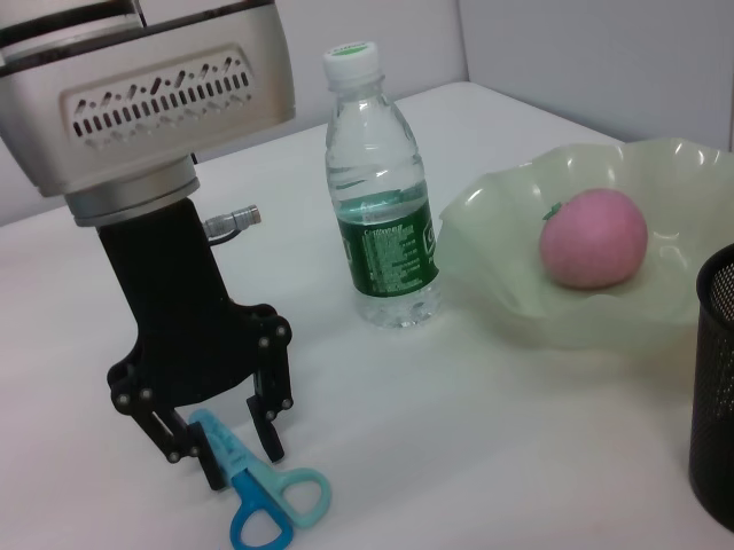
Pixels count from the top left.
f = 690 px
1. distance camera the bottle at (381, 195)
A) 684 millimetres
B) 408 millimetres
B) 408 millimetres
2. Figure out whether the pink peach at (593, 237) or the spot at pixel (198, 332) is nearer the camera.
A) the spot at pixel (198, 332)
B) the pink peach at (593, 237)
A) the spot at pixel (198, 332)
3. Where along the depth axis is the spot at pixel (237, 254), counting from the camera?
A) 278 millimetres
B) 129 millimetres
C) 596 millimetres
C) 596 millimetres
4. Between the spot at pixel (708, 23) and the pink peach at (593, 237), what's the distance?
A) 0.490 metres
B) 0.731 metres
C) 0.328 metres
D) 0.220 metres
D) 0.220 metres
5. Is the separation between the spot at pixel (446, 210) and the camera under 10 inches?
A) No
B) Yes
A) No
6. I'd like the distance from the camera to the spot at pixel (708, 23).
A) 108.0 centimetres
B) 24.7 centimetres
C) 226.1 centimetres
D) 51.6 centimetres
D) 51.6 centimetres
